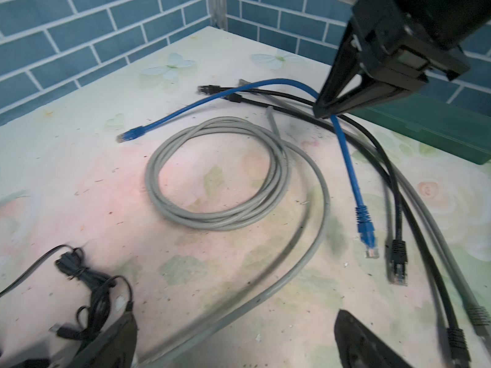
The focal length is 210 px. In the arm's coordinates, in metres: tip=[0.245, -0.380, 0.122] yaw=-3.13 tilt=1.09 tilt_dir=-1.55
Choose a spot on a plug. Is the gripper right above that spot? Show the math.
Plug: pixel (398, 257)
Where the gripper would land: (233, 340)
Gap right in the picture ≈ 0.169 m
Gap up in the picture ≈ 0.064 m
Picture right, in the arm's axes = (cos(yaw), sin(yaw)) = (cos(-3.13), sin(-3.13)) = (-1.000, -0.012)
Picture up, in the arm's axes = (-sin(yaw), cos(yaw)) = (0.012, -1.000)
Move = gap right × picture right + gap up × picture up = 0.169 × (-1.000, -0.012) + 0.064 × (0.012, -1.000) = (-0.168, -0.066) m
Target = tip + move = (0.245, -0.380) + (-0.168, -0.066) = (0.077, -0.446) m
Length of the move = √((-0.168)² + (-0.066)²) = 0.180 m
Lined up (within 0.02 m)? 0.180 ≥ 0.02, so no
